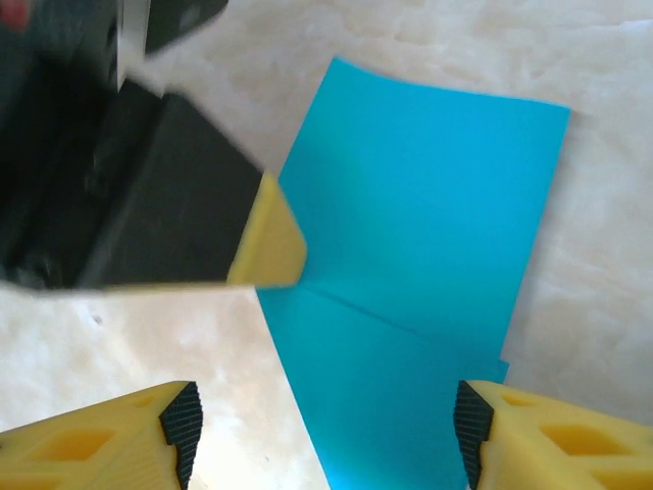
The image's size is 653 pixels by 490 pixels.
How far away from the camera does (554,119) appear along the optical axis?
168 mm

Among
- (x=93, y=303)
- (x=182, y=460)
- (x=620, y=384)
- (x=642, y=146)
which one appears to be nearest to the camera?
(x=182, y=460)

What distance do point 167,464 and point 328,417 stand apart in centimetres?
8.5

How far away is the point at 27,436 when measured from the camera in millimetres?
67

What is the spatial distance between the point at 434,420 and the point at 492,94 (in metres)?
0.14

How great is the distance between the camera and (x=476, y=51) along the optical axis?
19.4 centimetres

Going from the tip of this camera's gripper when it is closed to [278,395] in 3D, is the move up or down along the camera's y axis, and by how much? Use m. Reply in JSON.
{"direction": "down", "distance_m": 0.026}

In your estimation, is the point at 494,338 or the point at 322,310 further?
the point at 322,310

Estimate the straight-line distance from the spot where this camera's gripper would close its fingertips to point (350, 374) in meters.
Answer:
0.07

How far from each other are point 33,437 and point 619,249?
0.18 metres

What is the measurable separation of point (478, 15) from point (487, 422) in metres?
0.20

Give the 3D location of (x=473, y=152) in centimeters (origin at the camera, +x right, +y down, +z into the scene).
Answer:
(6.4, -4.2, 17.4)

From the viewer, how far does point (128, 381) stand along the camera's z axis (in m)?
0.20

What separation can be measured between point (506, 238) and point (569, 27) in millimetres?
109

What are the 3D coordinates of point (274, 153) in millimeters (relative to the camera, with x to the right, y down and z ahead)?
(-28, -51, 214)

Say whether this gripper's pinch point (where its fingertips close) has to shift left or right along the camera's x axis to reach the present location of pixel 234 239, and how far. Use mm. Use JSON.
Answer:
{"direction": "left", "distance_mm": 26}

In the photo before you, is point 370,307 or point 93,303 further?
point 93,303

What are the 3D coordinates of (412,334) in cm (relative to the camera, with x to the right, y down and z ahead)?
(3.3, 3.3, 15.5)

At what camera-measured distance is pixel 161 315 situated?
0.665 feet

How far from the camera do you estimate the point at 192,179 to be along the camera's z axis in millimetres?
107

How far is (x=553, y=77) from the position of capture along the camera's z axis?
17.6cm

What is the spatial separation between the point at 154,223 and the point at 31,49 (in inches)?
1.67

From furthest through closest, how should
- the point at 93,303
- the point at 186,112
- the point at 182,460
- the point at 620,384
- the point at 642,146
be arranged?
1. the point at 93,303
2. the point at 642,146
3. the point at 620,384
4. the point at 186,112
5. the point at 182,460

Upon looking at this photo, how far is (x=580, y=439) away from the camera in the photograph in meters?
0.07

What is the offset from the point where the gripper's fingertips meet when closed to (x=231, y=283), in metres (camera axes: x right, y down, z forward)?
(-0.027, -0.026, 0.017)

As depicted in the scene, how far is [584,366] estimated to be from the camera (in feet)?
0.45

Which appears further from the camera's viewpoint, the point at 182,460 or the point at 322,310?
the point at 322,310
